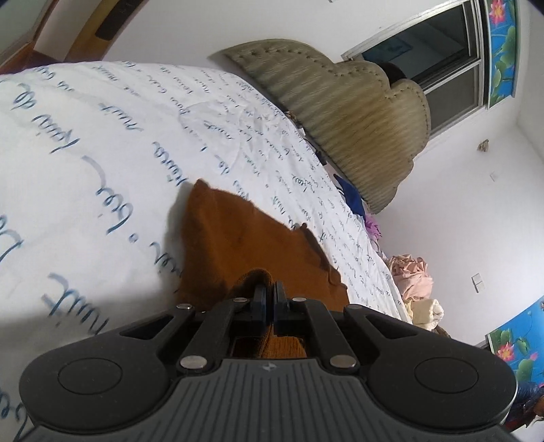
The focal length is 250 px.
Q: Does the point at (210, 374) appear deeper in the image than the point at (226, 333)?
A: Nope.
Q: What distance is the point at (330, 354) from the camera at?
A: Maybe 2.4 inches.
Q: The point at (210, 341) or the point at (164, 189), farther from camera?
A: Probably the point at (164, 189).
Q: Tell me the distance between the point at (210, 374) and the point at (330, 354).
A: Roughly 1.3 inches in a straight line.
Q: How far is the point at (433, 180) from me, looking through this camera?
A: It's about 86.0 inches away.
Q: What is the distance between the camera and the point at (413, 182)?
A: Maybe 84.7 inches.
